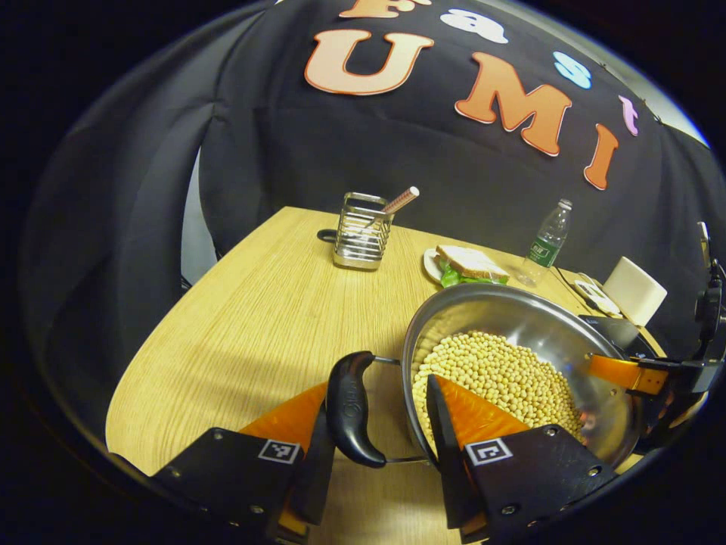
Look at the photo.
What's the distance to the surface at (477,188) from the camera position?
0.577 metres
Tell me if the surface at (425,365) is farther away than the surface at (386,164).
No
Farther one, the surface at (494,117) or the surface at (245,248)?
The surface at (494,117)
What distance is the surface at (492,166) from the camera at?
0.534 metres
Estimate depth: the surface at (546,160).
0.480 metres
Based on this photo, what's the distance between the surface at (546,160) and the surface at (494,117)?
0.210 metres
